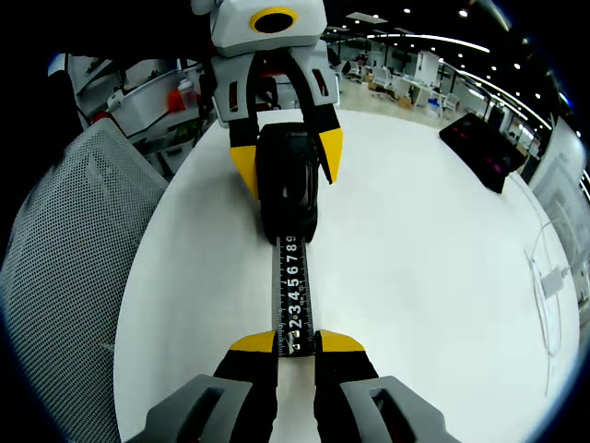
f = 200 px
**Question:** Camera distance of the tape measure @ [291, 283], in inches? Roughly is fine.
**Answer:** I'd estimate 5 inches.

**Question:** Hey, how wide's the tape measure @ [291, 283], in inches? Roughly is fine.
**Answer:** Just about 1 inch.

